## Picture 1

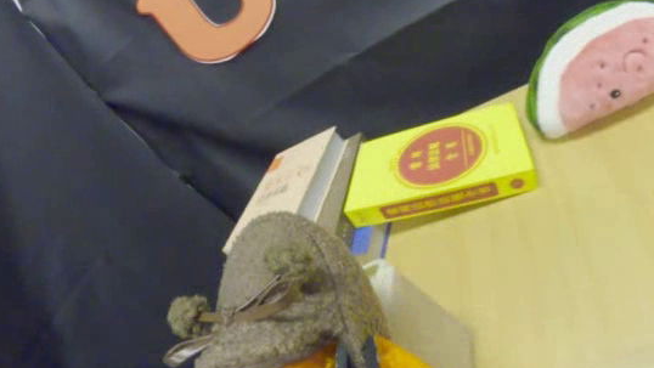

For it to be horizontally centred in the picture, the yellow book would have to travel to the left.
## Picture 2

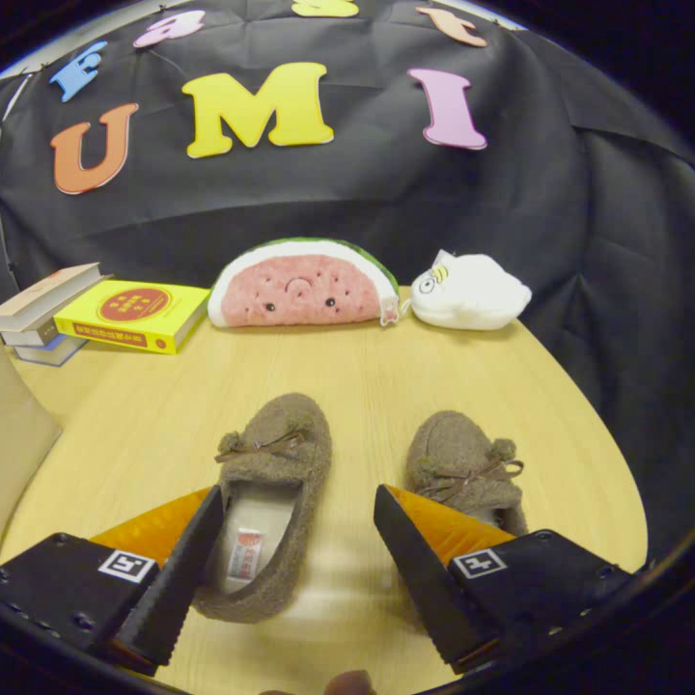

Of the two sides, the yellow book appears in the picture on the left.
